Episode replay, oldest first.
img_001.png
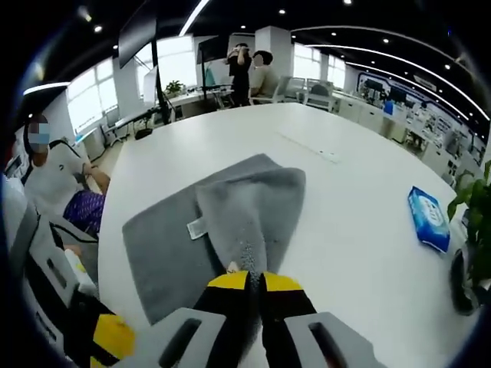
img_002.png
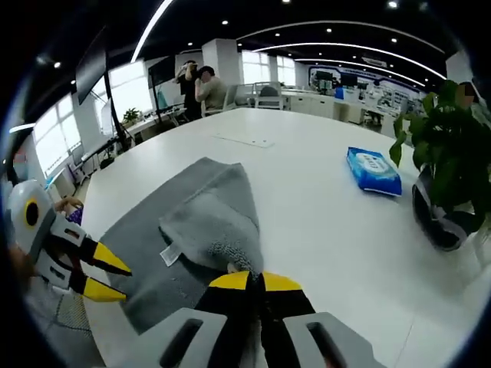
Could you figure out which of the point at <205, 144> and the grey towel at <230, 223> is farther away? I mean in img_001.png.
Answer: The point at <205, 144>
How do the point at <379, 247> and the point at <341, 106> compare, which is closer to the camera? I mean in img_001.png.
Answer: The point at <379, 247>
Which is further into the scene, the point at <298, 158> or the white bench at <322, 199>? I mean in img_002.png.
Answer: The point at <298, 158>
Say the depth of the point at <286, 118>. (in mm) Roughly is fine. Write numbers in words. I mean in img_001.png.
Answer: Seven hundred two millimetres
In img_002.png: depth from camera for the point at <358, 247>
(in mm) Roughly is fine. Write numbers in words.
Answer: One hundred eighty-five millimetres
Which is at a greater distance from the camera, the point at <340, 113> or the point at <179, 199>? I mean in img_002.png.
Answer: The point at <340, 113>
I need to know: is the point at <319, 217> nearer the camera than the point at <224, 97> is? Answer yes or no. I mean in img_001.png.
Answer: Yes
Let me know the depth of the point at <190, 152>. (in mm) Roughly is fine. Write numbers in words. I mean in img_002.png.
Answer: Four hundred ninety-seven millimetres
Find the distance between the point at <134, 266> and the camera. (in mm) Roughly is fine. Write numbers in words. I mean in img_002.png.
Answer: One hundred seventy-four millimetres
